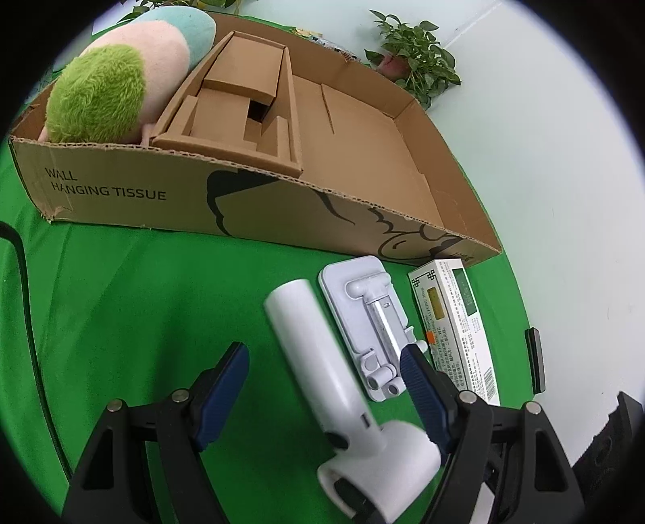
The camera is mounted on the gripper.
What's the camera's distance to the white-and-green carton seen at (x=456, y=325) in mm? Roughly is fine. 201 millimetres
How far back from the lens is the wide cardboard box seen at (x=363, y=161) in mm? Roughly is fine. 286 millimetres
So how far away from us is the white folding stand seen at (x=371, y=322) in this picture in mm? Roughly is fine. 180 millimetres
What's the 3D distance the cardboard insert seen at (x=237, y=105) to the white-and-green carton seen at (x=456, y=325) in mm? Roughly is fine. 272 millimetres
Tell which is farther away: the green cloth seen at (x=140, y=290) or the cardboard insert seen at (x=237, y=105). the cardboard insert
